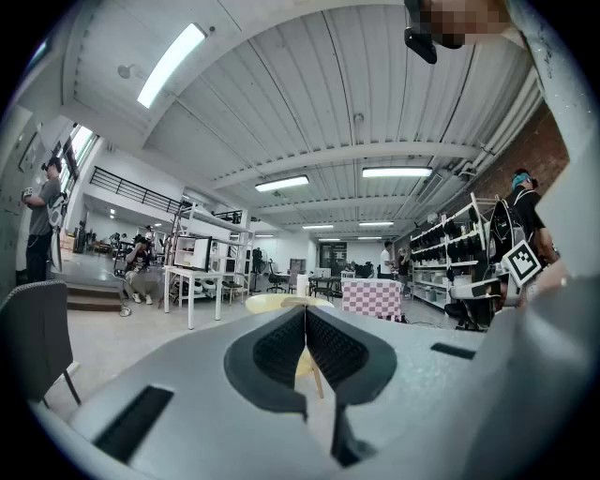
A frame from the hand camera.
| depth to the point at x=373, y=113 | 1.39 meters |
| camera proximity the point at x=173, y=246 vs the point at x=309, y=222 | the point at x=173, y=246 |
| the point at x=318, y=149 depth from viewpoint | 2.20 meters |
| the point at x=369, y=244 depth value | 5.12 meters |
| the point at x=383, y=192 depth value | 3.31 meters |
| the point at x=177, y=169 distance from lens | 2.30 meters |
